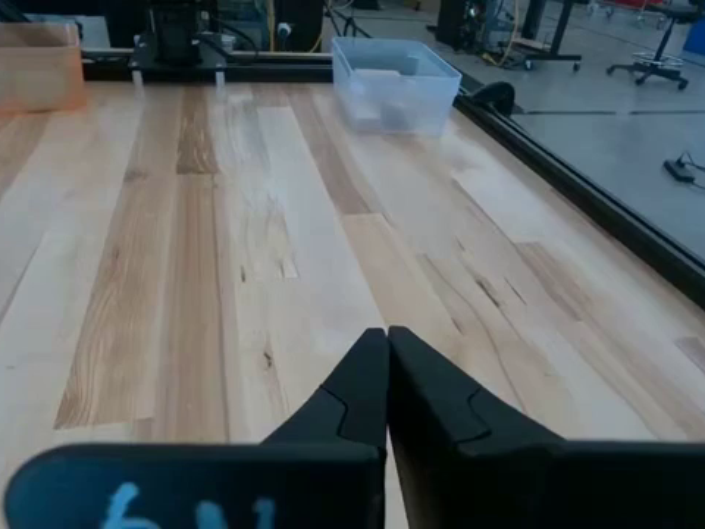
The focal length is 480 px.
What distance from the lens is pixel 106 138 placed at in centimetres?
47.9

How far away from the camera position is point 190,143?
0.49 meters

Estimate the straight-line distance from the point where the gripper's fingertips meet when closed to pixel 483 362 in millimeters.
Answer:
186

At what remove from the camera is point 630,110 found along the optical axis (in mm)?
3822

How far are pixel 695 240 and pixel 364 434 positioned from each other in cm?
269.9

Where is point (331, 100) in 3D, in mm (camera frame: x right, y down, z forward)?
(-29, -218, 637)

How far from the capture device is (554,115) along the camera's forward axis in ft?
11.73

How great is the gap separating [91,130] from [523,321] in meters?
0.46

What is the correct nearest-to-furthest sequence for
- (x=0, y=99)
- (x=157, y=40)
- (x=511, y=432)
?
(x=511, y=432)
(x=0, y=99)
(x=157, y=40)

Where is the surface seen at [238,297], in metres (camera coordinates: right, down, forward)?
(-0.073, 0.021, 0.302)

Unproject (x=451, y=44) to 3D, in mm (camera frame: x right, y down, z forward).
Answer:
(1008, -2240, 4897)

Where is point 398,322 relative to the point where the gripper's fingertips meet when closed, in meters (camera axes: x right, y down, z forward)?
(0.021, 0.017, 0.189)

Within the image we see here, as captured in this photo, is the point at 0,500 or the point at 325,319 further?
the point at 325,319

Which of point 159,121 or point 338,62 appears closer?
point 159,121

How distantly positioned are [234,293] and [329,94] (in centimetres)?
43.8

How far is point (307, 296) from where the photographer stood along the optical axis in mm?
310

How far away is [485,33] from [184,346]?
5.26m

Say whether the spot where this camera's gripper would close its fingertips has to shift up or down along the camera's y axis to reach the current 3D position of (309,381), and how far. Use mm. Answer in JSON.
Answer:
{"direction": "down", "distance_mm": 43}

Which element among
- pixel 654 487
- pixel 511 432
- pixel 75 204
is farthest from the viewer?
pixel 75 204

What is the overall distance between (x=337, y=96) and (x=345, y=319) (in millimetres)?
445

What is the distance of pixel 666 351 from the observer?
300 millimetres

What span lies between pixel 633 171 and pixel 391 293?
10.066 ft

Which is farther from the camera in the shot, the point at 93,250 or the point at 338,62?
the point at 338,62

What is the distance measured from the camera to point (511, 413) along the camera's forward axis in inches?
2.61

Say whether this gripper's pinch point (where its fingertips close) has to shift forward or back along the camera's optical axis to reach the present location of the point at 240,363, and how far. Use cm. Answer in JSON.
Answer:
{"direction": "forward", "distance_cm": 14.9}

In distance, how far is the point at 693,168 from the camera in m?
2.95

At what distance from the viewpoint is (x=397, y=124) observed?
1.816 feet
